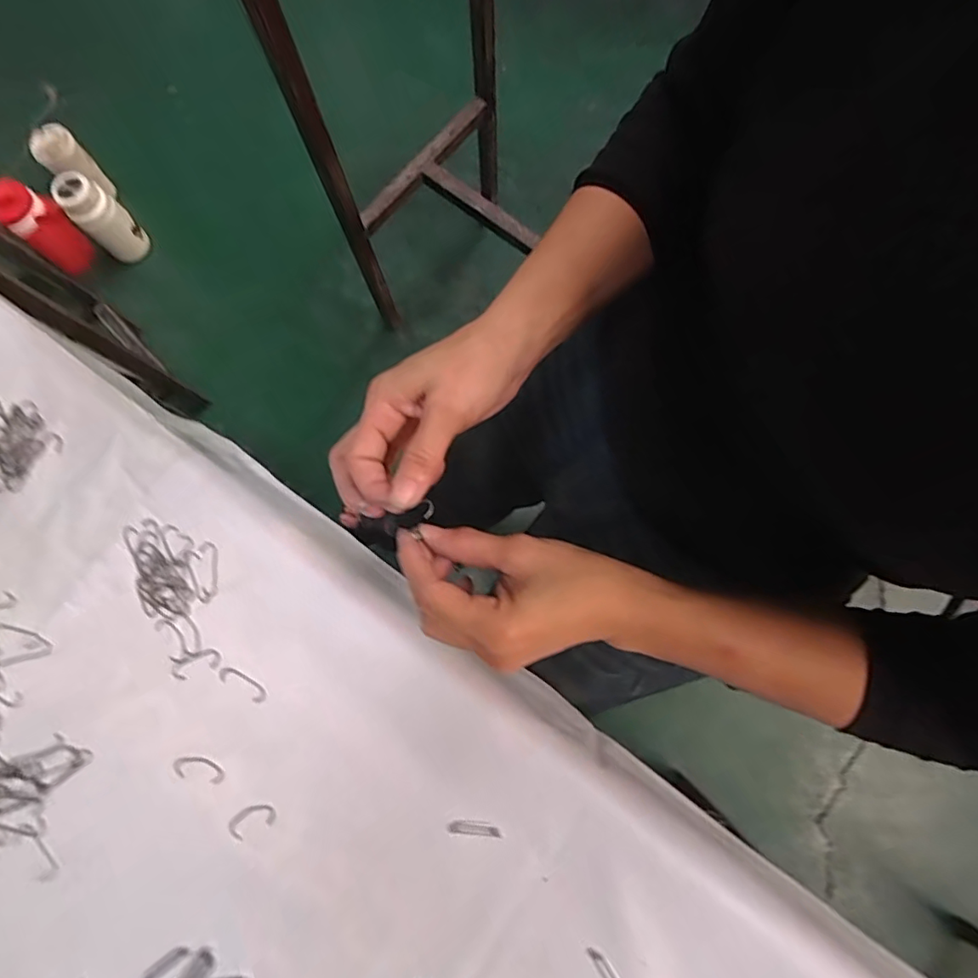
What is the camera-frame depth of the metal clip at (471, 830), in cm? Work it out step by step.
Opposite edges: (447, 827), (500, 831)
True span across the view ≈ 3.5 cm
Span in the image = √((500 − 447)² + (831 − 827)²) = 53 px
Focal length ≈ 530 px
Distance = focal length × true span / span in the image = 530 × 3.5 / 53 = 35.0 cm
